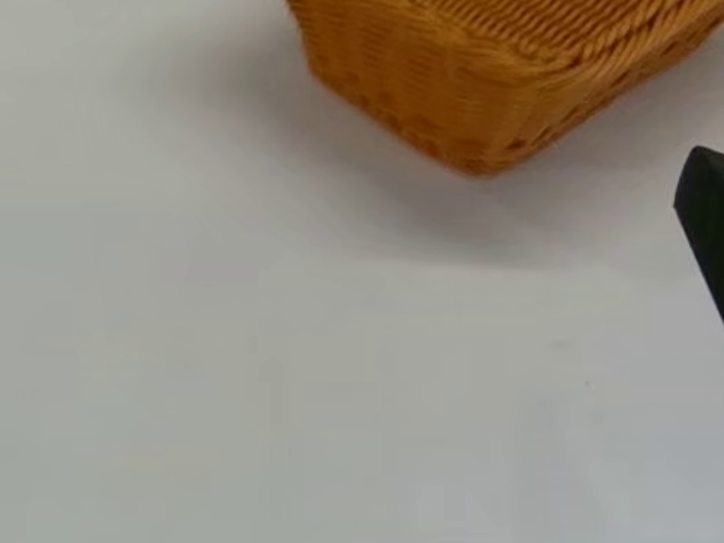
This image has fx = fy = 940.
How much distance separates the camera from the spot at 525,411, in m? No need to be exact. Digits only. 0.35
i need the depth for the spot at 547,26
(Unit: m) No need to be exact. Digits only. 0.53
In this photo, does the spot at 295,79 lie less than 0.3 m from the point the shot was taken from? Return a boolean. false
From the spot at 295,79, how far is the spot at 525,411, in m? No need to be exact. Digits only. 0.22
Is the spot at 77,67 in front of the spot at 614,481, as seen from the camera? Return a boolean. false
